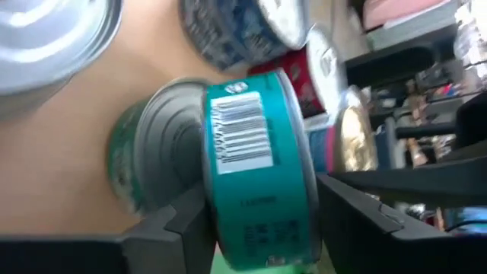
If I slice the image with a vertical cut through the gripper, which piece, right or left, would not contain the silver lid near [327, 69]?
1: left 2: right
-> 1
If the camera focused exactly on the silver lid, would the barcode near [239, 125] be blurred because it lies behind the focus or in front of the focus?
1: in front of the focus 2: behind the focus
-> 1
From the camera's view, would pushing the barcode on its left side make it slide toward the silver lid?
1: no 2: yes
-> 2
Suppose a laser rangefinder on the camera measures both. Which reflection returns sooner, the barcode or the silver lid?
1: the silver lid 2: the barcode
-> 2
